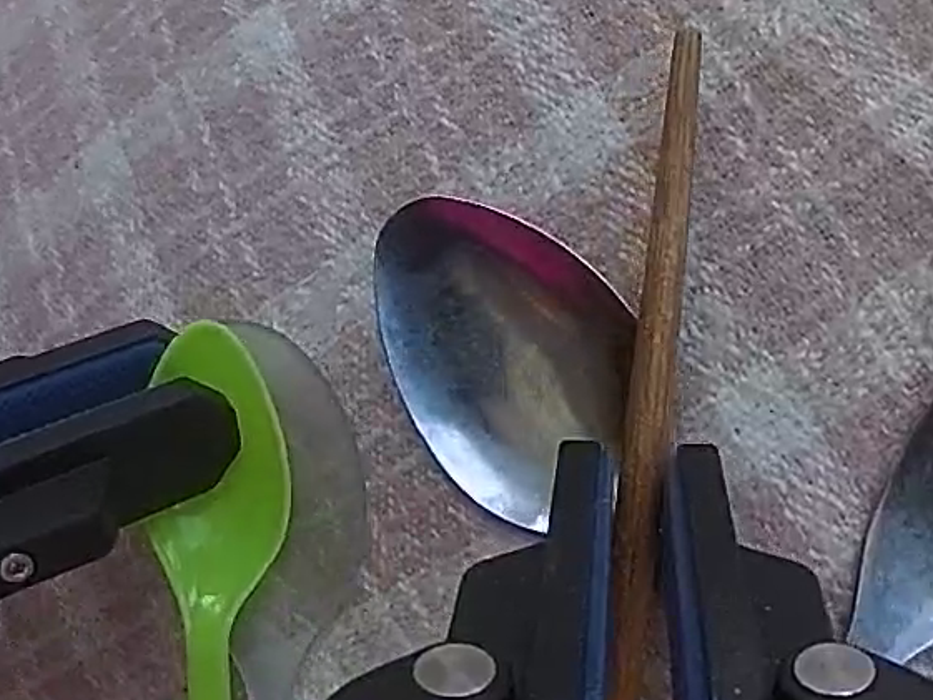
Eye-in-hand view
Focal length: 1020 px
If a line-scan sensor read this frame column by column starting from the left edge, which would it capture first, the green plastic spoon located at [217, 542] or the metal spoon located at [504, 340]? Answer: the green plastic spoon
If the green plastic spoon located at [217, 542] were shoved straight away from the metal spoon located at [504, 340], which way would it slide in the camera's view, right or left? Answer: left
